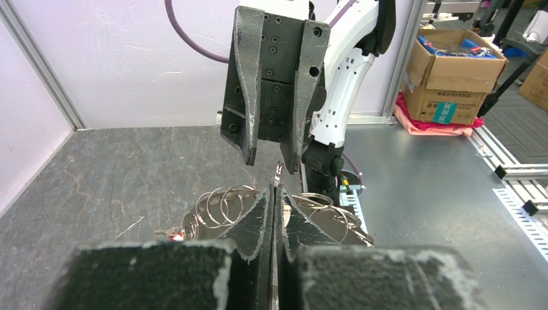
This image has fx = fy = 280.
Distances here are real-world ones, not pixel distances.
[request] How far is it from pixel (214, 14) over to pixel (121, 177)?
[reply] Between pixel (214, 14) and pixel (121, 177), the distance is 19.3 in.
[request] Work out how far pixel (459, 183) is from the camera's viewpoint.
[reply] The camera depth at pixel (459, 183) is 27.5 in.
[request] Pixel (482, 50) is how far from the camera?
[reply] Looking through the camera, pixel (482, 50) is about 30.2 in away.
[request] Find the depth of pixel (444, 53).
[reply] Pixel (444, 53) appears at a camera distance of 28.1 in.
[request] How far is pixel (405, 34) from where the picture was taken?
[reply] From the viewpoint of this photo, pixel (405, 34) is 29.3 in away.
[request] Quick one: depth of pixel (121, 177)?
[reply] The camera sees pixel (121, 177) at a depth of 28.6 in.
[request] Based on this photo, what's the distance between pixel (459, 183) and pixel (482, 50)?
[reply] Going straight from pixel (459, 183) to pixel (482, 50) covers 15.1 in.
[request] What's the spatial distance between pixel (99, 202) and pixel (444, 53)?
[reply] Going straight from pixel (99, 202) to pixel (444, 53) covers 37.1 in.
